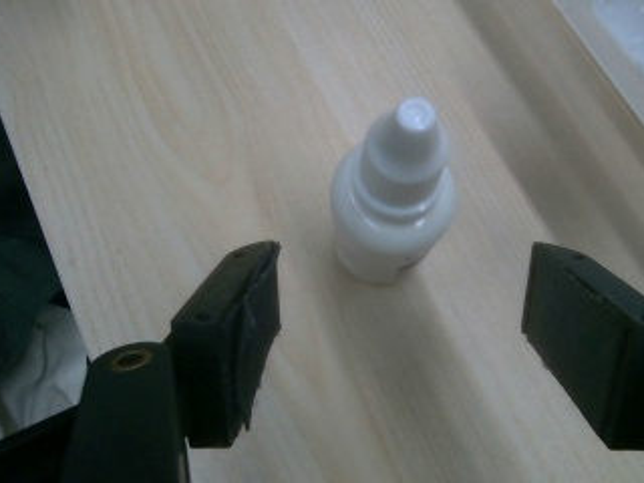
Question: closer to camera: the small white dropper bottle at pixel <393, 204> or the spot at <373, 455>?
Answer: The small white dropper bottle at pixel <393, 204> is nearer the lens.

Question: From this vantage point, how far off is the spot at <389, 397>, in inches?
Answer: About 6 inches.

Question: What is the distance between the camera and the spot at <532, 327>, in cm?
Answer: It's about 9 centimeters away.

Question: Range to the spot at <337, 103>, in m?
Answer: Somewhere near 0.17 meters.

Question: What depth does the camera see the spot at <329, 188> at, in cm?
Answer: I'd say 16 centimeters.

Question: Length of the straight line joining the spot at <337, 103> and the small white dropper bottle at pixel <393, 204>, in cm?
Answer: roughly 8 centimeters

